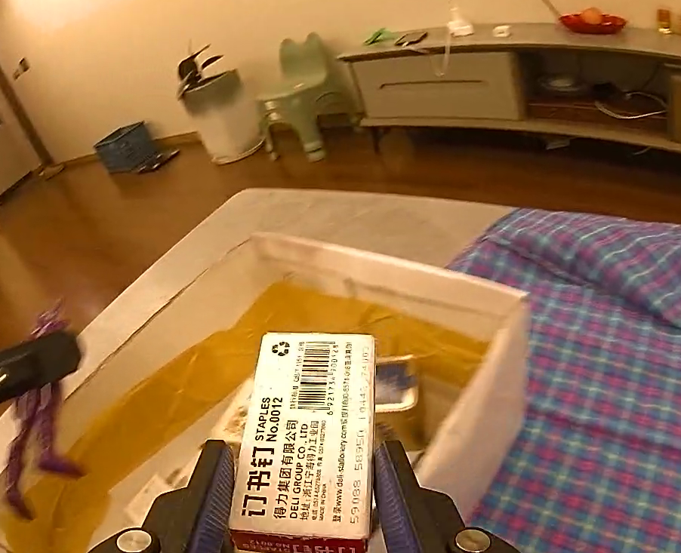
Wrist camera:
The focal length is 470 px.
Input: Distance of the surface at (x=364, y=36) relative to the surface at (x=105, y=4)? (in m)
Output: Approximately 1.92 m
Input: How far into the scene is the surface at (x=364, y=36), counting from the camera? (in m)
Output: Approximately 1.79 m
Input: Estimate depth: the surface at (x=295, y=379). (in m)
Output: Approximately 0.13 m
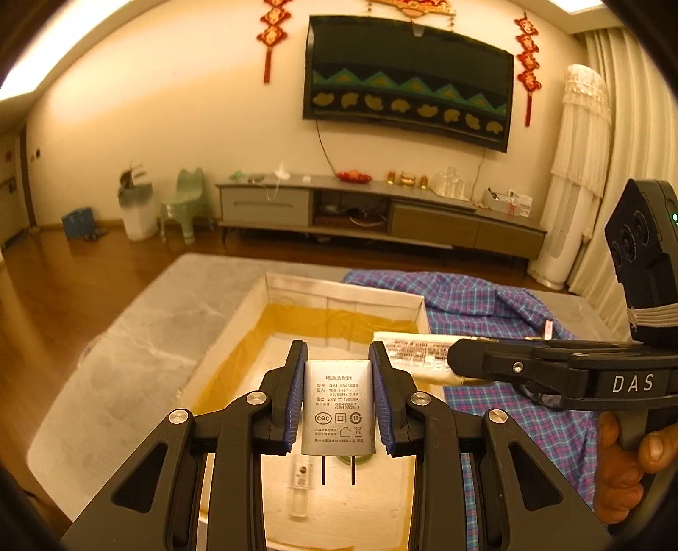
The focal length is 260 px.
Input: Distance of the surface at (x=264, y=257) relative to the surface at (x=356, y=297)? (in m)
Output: Approximately 1.36 m
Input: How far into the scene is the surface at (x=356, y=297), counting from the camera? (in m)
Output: Approximately 0.34 m
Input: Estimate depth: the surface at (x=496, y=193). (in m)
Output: Approximately 1.62 m
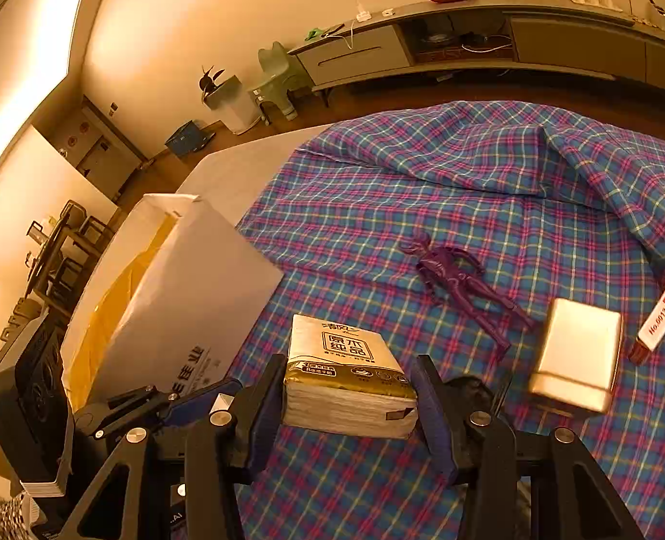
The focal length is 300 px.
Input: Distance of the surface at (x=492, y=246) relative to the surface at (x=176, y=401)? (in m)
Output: Approximately 0.25 m
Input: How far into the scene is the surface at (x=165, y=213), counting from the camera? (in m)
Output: Approximately 0.36 m
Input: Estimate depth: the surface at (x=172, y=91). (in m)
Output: Approximately 2.43 m
